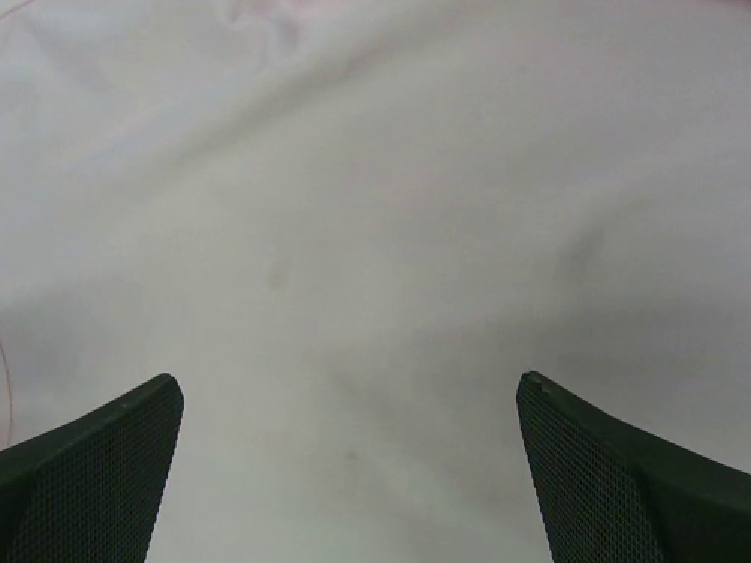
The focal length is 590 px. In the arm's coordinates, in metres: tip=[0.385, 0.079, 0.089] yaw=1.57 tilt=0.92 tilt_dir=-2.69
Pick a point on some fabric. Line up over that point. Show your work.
Fabric: at (343, 186)
Spot straight below the gripper: (454, 348)
Gap right in the image ≈ -0.045 m
Gap up in the image ≈ 0.062 m
Image right, in the arm's axes = (cos(yaw), sin(yaw)) = (cos(1.57), sin(1.57)) = (0.001, 1.000)
Image up, in the arm's axes = (-sin(yaw), cos(yaw)) = (-1.000, 0.001)
Move = gap right · image right + gap up · image up = -0.045 · (0.001, 1.000) + 0.062 · (-1.000, 0.001) = (-0.062, -0.045) m
New position = tip + move = (0.385, 0.079) + (-0.062, -0.045) = (0.323, 0.034) m
Distance to move = √((-0.062)² + (-0.045)²) = 0.077 m
Lined up before moving (within 0.02 m)? 0.077 ≥ 0.02, so no
